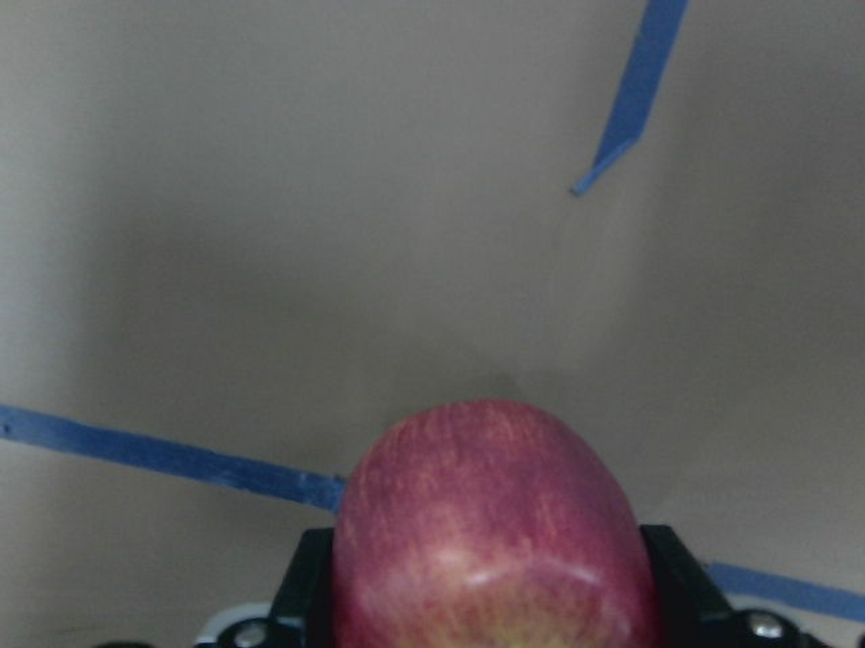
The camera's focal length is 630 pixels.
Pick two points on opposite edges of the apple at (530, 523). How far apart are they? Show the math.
Real size ≈ 6.9 cm
Opposite edges: (335, 523), (637, 523)
Size in pixels = 637 - 335 = 302 px
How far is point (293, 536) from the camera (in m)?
0.180
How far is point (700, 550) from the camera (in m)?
0.188
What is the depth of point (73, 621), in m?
0.183
